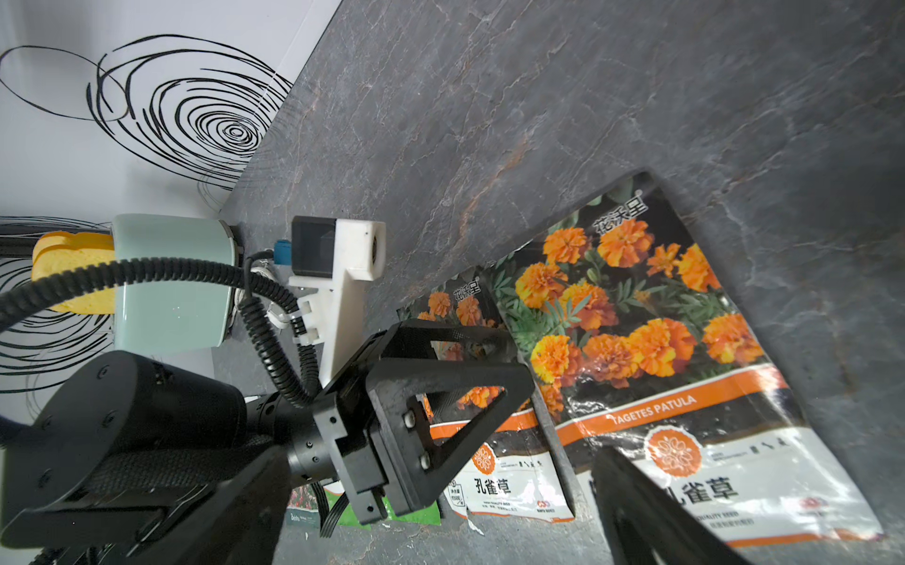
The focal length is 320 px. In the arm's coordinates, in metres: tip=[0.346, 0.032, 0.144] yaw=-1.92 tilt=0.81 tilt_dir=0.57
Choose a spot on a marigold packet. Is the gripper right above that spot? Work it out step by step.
Marigold packet: at (661, 381)
Going straight down, the gripper lands at: (582, 368)
Error right in the picture ≈ 0.040 m
Error up in the picture ≈ 0.000 m
Picture right, in the arm's axes = (cos(yaw), sin(yaw)) = (cos(-1.92), sin(-1.92)) = (-0.342, -0.940)
Picture up, in the arm's axes = (-sin(yaw), cos(yaw)) = (0.940, -0.342)
Move = error right · picture right + error up · picture up = 0.040 · (-0.342, -0.940) + 0.000 · (0.940, -0.342) = (-0.014, -0.038) m
Target = tip + move = (0.346, 0.032) + (-0.014, -0.038) = (0.332, -0.006) m
Length of the move = √((-0.014)² + (-0.038)²) = 0.040 m
Lined up (within 0.02 m)? 0.040 ≥ 0.02, so no
